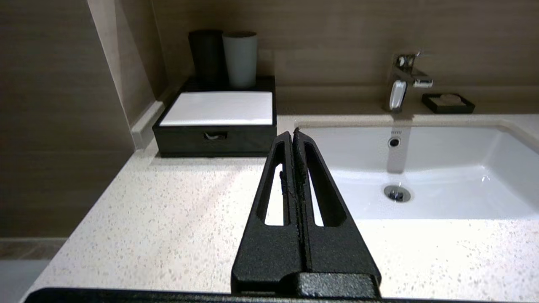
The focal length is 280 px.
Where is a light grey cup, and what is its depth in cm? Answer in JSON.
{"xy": [238, 40], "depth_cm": 54.5}
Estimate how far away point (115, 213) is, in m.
0.392
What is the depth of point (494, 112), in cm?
65.5
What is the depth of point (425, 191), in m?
0.629
